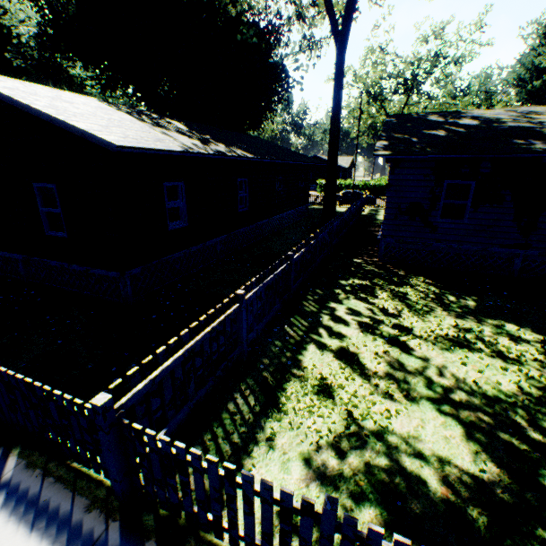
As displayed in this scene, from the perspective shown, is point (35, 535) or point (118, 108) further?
point (118, 108)

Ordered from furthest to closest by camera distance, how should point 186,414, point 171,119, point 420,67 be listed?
point 420,67
point 171,119
point 186,414

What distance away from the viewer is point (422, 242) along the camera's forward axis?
12.0m

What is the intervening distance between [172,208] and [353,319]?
15.6 metres

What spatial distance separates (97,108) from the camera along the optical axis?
10.0 m

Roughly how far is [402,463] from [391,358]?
256 centimetres

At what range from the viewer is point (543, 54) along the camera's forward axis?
179ft

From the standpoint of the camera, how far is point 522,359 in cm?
640

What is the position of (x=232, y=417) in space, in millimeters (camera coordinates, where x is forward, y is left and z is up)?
(4910, 685, -2448)

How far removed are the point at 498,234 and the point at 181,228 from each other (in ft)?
39.6

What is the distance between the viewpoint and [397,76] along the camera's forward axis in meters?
39.0

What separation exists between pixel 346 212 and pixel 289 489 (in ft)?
56.3

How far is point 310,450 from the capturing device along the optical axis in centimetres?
434

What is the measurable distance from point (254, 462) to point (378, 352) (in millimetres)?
3770

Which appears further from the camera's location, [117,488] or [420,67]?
[420,67]

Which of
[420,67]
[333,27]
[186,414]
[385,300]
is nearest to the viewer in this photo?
[186,414]

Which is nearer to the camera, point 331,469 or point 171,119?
point 331,469

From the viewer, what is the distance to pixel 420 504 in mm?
3653

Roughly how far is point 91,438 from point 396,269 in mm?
11572

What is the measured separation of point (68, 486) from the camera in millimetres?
3758

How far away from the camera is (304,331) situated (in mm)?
7499

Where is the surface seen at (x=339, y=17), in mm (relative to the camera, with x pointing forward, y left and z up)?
(19614, -4600, 17722)

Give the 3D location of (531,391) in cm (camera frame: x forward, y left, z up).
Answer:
(549, -494, -226)
